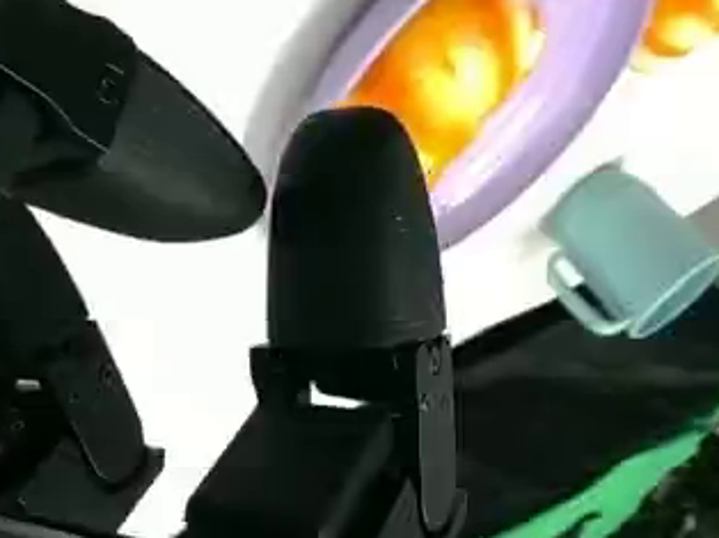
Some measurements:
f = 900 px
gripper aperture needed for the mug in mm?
112 mm
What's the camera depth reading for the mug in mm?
561 mm
